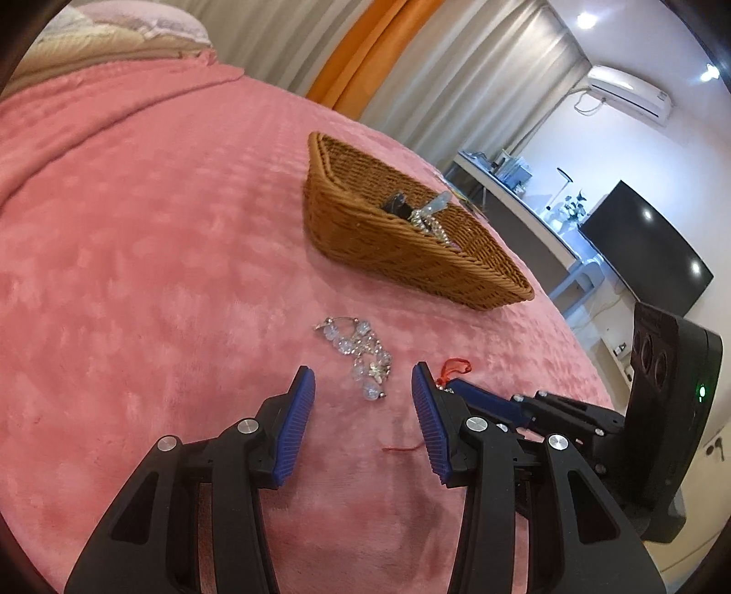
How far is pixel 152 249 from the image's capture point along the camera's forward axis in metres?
0.129

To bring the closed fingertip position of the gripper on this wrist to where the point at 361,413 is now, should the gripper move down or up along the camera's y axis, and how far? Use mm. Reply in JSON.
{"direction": "down", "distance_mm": 23}

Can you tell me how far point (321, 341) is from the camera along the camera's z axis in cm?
16.1

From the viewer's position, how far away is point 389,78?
4.950 ft

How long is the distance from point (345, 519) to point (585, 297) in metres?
1.978

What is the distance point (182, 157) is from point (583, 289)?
196.5 cm

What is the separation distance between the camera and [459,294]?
0.955ft

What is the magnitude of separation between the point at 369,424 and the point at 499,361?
18.8cm

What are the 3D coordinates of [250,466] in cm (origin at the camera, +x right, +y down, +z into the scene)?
(-3.2, 4.6, 6.4)

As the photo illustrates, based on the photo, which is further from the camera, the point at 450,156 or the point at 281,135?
the point at 450,156

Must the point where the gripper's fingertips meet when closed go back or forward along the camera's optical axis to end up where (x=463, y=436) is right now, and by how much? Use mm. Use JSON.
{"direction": "back", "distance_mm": 54}

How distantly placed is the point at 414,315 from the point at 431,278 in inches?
1.83

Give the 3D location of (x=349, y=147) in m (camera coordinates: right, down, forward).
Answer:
(-0.019, -0.186, 0.300)

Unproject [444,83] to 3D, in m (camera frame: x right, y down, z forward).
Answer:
(0.591, -1.631, 1.568)

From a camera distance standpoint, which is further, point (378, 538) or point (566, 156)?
point (566, 156)

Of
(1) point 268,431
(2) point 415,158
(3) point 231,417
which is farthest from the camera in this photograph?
(2) point 415,158

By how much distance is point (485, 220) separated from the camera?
103.9 centimetres

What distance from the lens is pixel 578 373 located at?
0.427 m

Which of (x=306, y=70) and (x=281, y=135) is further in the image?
(x=306, y=70)

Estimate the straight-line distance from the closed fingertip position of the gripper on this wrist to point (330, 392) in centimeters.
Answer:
2.3

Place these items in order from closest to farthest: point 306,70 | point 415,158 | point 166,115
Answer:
point 166,115
point 415,158
point 306,70

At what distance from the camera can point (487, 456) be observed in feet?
0.210

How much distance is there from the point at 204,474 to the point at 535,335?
0.469 m

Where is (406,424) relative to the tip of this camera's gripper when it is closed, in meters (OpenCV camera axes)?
(0.024, 0.035, 0.019)

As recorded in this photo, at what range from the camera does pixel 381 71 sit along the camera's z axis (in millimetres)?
1448

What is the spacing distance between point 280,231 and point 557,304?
194.3cm

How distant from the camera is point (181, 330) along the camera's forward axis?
0.371ft
